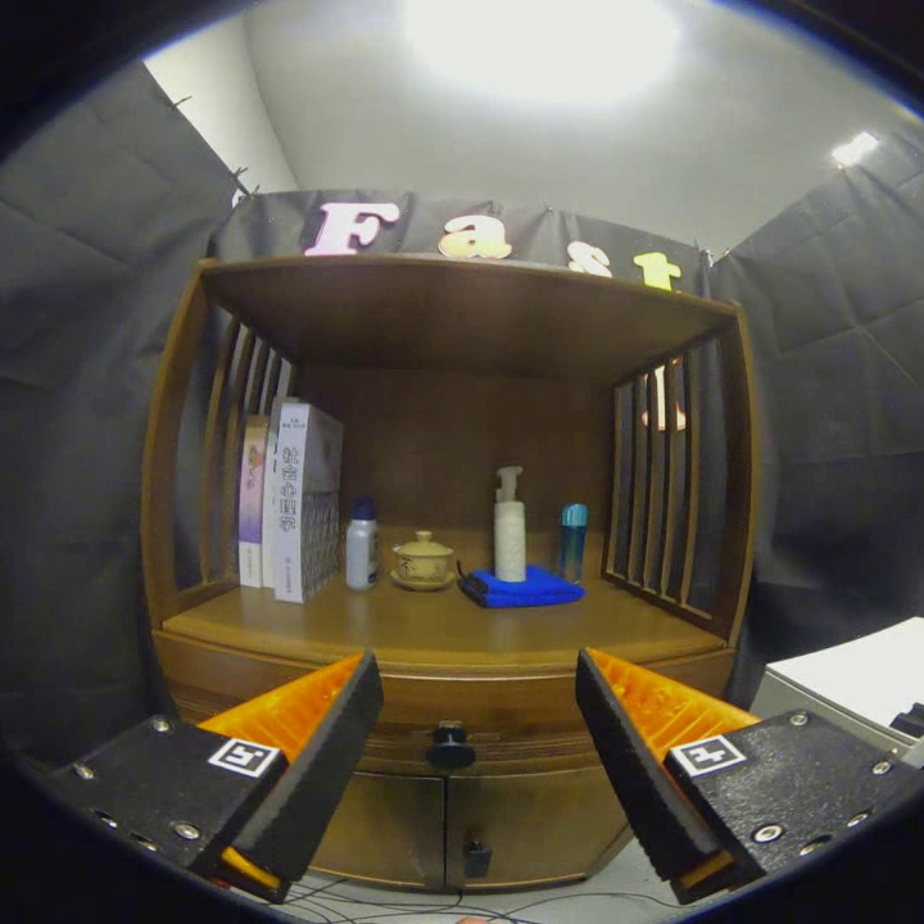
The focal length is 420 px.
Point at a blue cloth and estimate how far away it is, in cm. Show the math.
Position in the image: (537, 592)
Edges: (464, 592), (568, 582)
Apparent size = sqrt((568 - 464)^2 + (592 - 582)^2) = 104 px
True size: about 13.2 cm
Depth = focal length * true size / apparent size = 420 * 13.2 / 104 = 53.3 cm
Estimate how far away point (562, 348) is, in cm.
52.2
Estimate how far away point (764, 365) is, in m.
1.082
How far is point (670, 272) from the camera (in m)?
1.405
